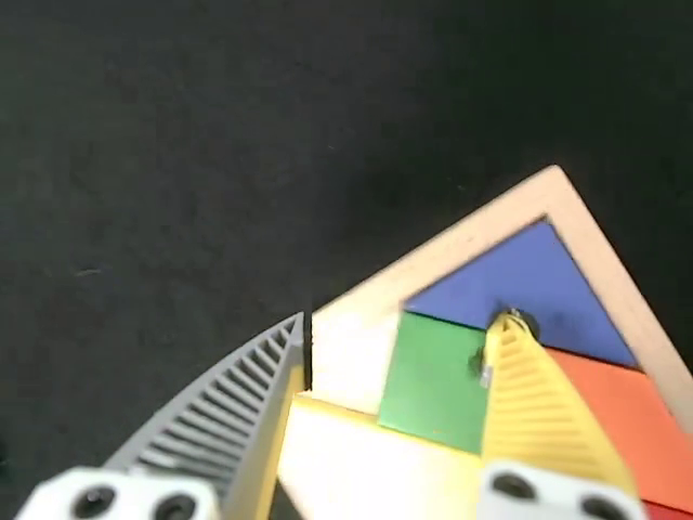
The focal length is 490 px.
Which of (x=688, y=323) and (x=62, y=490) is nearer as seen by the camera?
(x=62, y=490)

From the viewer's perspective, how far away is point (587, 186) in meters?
0.143

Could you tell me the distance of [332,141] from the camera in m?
0.153

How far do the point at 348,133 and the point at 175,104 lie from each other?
0.057 meters

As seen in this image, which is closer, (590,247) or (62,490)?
(62,490)

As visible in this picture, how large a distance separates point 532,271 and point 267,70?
0.100 metres

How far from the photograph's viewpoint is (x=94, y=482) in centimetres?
7.1

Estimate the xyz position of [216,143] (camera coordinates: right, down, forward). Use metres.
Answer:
(-0.038, -0.035, 0.158)

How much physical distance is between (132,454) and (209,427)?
0.042 ft

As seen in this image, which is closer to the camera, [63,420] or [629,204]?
[629,204]

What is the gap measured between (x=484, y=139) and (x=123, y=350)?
0.445 ft

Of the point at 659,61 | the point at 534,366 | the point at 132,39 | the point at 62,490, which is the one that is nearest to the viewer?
the point at 62,490

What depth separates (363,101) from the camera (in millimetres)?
150

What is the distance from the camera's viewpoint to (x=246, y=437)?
0.087m

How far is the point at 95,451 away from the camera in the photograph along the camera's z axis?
0.172 meters

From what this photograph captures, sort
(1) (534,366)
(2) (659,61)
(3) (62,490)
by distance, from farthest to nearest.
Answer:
(2) (659,61) > (1) (534,366) > (3) (62,490)

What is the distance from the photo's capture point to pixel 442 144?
148 millimetres

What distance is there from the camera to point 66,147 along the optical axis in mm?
166

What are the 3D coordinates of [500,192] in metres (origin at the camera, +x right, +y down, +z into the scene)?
(0.049, -0.018, 0.147)

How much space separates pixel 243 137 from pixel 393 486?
4.65 inches

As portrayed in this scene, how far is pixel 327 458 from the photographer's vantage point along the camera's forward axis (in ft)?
0.501

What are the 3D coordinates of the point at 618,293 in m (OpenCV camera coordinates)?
(0.079, 0.011, 0.138)

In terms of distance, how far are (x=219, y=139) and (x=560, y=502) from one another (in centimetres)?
13.3
